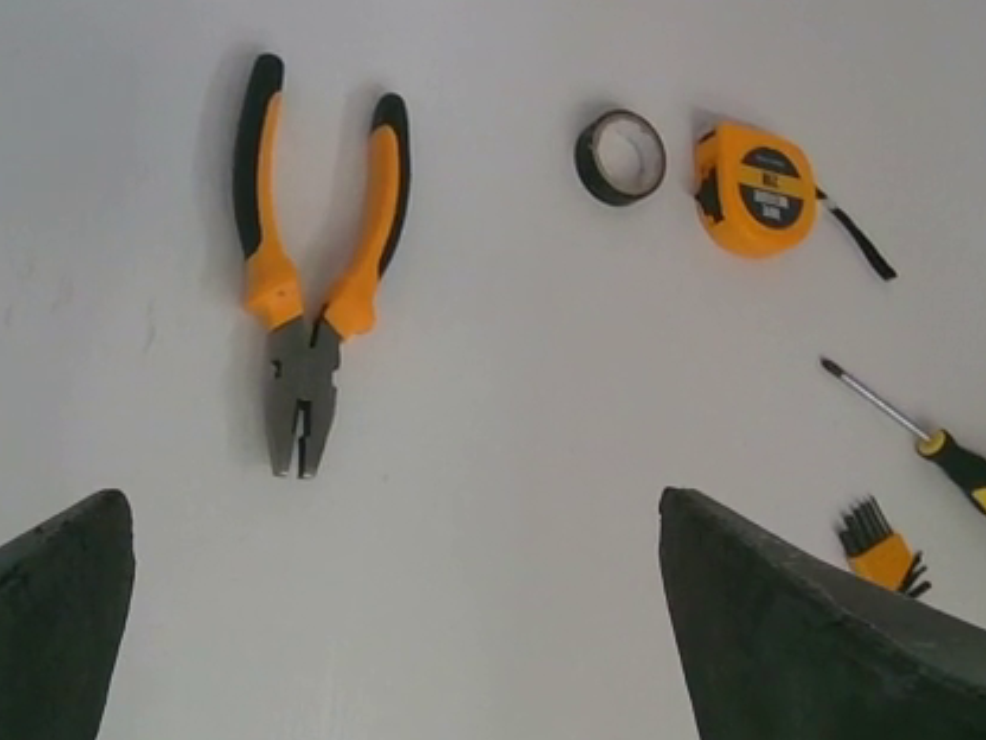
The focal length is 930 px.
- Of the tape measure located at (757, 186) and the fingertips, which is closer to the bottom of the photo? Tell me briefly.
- The fingertips are nearer the bottom of the photo than the tape measure located at (757, 186).
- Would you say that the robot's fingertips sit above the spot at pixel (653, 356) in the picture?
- No.
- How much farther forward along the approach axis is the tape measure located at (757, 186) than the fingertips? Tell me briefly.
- The tape measure located at (757, 186): 271 millimeters.
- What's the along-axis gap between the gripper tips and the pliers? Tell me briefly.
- Looks like 151 millimeters.
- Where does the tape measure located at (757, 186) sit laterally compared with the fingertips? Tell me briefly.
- Should be 168 millimeters right.
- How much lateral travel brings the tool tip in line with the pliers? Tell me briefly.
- Estimate: 36 millimeters left.
